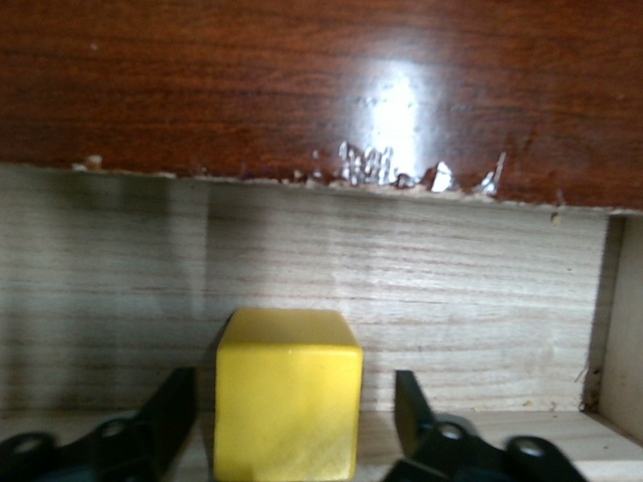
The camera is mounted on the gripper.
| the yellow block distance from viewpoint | 13.3 cm |
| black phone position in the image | not visible |
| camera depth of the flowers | flowers not visible |
